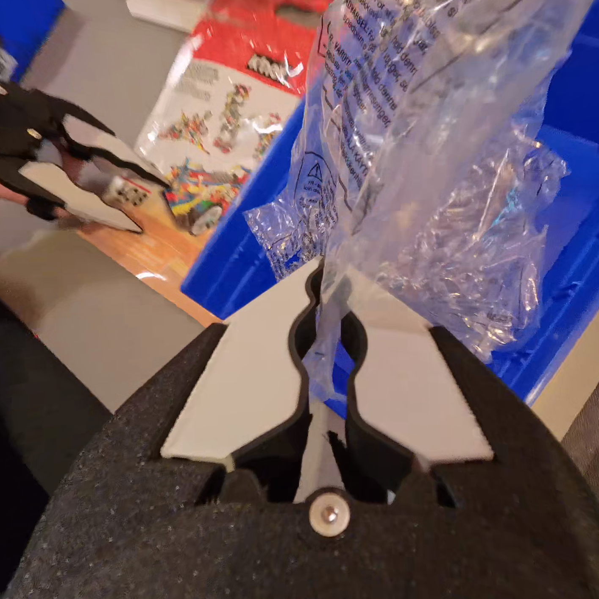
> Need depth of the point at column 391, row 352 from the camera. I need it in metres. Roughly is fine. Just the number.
0.08
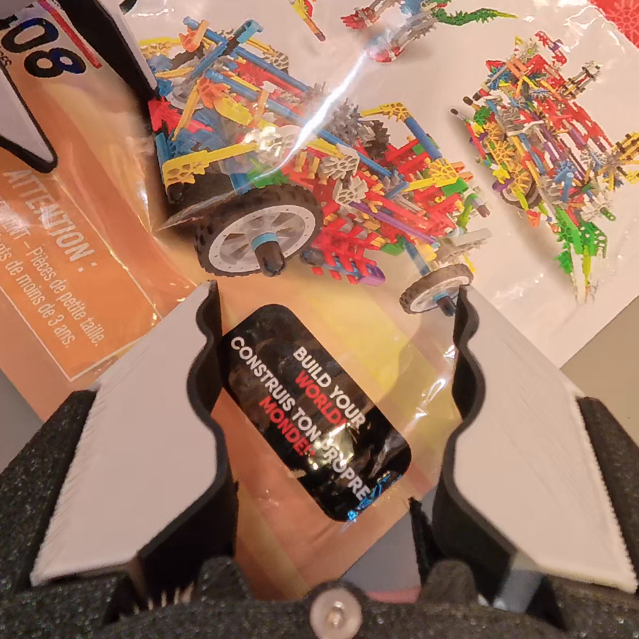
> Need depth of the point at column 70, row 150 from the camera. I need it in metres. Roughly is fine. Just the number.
0.17
